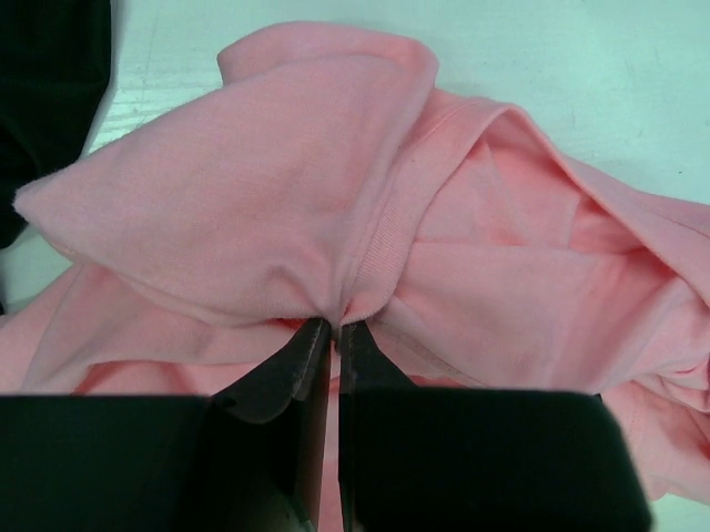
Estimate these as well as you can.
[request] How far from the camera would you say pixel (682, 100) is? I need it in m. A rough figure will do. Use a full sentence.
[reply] The camera sees pixel (682, 100) at a depth of 0.22 metres.
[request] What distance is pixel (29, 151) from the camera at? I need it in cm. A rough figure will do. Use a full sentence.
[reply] The distance between the lens and pixel (29, 151) is 16 centimetres.
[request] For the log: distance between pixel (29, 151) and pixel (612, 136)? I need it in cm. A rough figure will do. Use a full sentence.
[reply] The estimated distance from pixel (612, 136) to pixel (29, 151) is 26 centimetres.
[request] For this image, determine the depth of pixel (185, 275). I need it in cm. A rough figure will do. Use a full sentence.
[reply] The depth of pixel (185, 275) is 13 centimetres.
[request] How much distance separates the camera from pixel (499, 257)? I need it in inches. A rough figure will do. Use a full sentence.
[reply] The z-distance from the camera to pixel (499, 257) is 6 inches.
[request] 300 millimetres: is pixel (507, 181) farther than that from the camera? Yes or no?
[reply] no
